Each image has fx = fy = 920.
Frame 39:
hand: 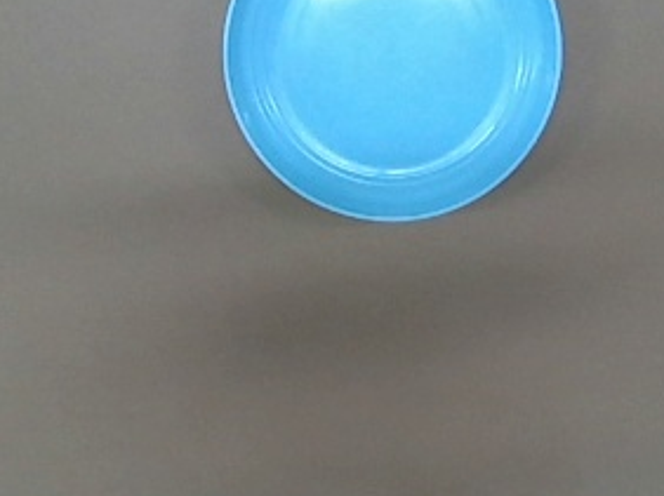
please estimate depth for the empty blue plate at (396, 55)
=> Approximately 54.4 cm
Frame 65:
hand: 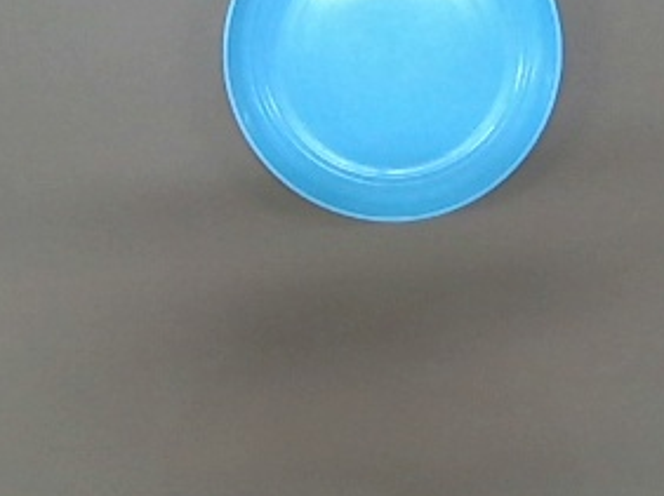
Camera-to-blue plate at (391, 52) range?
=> Approximately 54.4 cm
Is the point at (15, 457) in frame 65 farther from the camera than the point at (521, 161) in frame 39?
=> Yes
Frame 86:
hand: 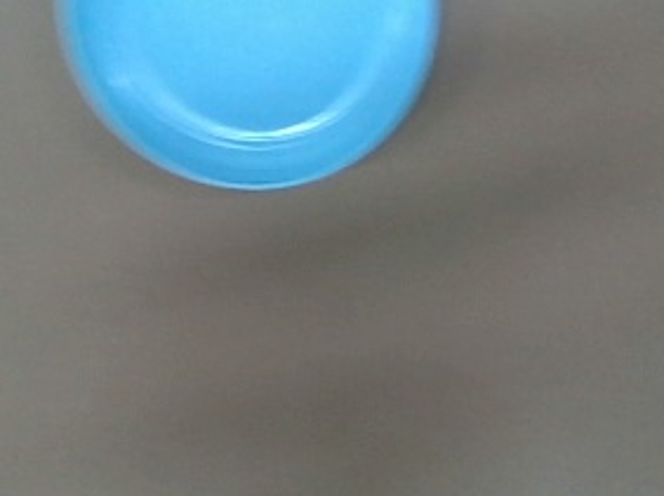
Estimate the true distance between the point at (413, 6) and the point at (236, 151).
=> Approximately 12.9 cm
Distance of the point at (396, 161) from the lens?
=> Approximately 53.3 cm
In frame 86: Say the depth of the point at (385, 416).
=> Approximately 59.8 cm
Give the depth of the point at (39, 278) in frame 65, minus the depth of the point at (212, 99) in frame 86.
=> 8.1 cm
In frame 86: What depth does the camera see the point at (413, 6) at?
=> Approximately 48.6 cm
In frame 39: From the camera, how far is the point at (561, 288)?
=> Approximately 58.8 cm
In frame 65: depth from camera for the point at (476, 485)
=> Approximately 63.1 cm
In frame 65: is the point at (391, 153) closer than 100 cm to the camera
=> Yes
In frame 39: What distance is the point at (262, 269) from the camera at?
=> Approximately 59.2 cm
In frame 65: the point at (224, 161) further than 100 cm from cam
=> No
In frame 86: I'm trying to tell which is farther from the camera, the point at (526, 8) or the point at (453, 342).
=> The point at (453, 342)
